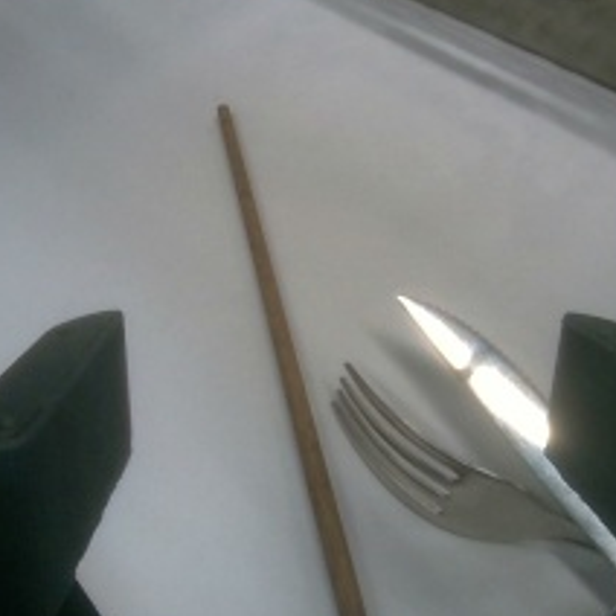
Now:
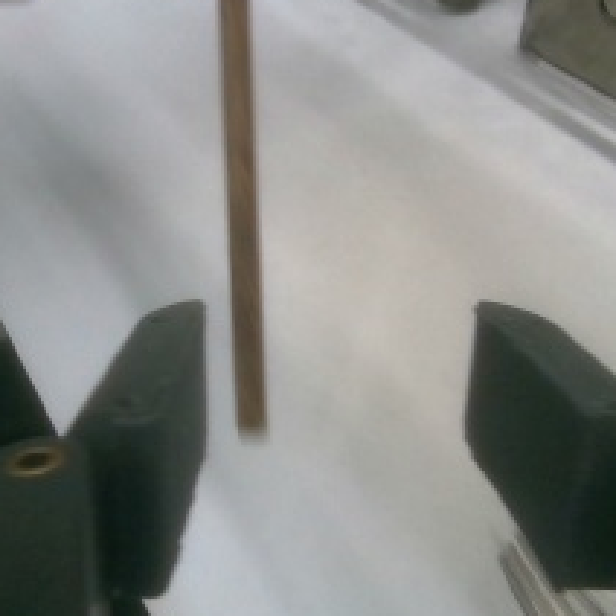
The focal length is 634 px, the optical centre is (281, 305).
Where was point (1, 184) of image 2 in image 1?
out of view
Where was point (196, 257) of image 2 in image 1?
[62, 188]
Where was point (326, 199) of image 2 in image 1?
[183, 125]
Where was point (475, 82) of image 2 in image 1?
[320, 11]
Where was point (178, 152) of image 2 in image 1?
[46, 99]
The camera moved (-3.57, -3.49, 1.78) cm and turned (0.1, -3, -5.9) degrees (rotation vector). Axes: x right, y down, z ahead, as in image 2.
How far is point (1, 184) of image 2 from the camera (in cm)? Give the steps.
Match in image 1: out of view, so can't triangulate
Depth ≈ 26.1 cm
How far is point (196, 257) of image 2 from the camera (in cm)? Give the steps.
Match in image 1: (62, 188)
Lens distortion: small
With the camera's turn undone = (62, 188) rotated by (-0.1, 3, 5.9) degrees = (111, 171)
Disparity in y = 171 - 257 = -86 px
Pixels from centre = 171 - 305 = -134 px
Depth = (focal length · move down - pixels from centre · move ahead) / disparity = (634 · (-3.49) - (-134) · 1.78) / (-86) = (-2212.66 - (-238.52)) / (-86) = -1974.14 / (-86) = 23.0 cm
